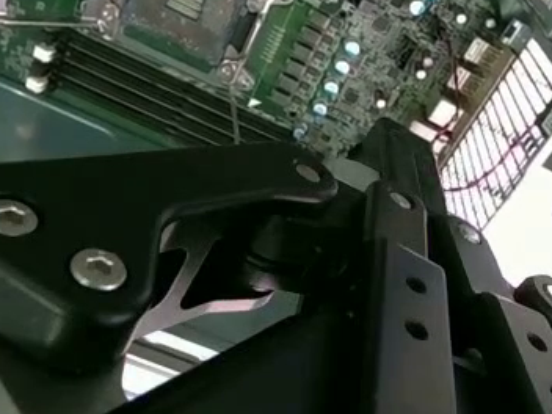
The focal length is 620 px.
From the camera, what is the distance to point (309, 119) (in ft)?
1.219

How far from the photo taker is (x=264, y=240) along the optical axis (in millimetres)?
109

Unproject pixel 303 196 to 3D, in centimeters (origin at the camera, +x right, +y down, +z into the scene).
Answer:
(0.5, -0.2, 10.8)

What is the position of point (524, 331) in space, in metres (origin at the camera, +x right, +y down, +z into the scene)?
(0.038, 0.019, 0.093)

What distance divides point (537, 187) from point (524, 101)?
64mm

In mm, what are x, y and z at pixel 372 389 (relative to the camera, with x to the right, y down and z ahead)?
(11, 21, 70)

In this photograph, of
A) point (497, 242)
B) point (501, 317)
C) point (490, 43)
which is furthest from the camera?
point (490, 43)

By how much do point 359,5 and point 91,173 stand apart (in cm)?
25.8

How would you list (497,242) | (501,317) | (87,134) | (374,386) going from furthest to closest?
1. (87,134)
2. (497,242)
3. (501,317)
4. (374,386)

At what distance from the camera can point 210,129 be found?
0.383m

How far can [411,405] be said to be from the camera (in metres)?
0.070

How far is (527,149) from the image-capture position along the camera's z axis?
0.221 meters

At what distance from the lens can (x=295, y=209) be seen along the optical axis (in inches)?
4.28

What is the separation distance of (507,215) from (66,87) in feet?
0.895

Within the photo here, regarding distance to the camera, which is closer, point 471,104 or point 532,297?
point 532,297

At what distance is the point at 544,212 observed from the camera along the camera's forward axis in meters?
0.213

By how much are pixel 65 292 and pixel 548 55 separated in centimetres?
24.8

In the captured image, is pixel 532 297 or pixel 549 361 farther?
pixel 532 297

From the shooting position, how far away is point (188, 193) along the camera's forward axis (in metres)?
0.097

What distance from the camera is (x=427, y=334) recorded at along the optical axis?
8.3 cm

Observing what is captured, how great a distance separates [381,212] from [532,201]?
12.3cm

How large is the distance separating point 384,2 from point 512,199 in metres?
0.160

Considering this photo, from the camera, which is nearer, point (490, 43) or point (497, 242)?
point (497, 242)
